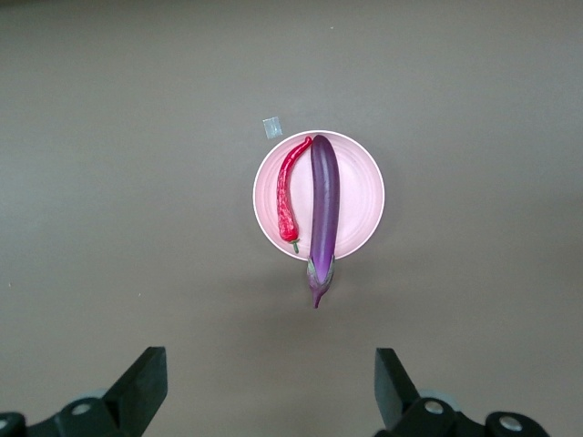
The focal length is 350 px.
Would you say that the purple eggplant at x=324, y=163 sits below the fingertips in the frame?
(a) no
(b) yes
a
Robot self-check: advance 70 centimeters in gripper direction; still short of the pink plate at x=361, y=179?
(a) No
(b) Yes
a
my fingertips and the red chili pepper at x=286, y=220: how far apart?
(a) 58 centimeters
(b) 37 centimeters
b
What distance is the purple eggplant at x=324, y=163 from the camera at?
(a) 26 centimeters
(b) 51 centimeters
b
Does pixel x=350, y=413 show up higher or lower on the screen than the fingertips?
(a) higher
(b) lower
b
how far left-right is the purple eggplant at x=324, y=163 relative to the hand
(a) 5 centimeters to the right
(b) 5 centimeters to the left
a
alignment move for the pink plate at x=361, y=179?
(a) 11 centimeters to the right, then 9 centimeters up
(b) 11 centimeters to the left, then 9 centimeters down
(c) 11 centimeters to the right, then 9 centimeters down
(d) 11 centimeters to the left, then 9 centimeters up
a
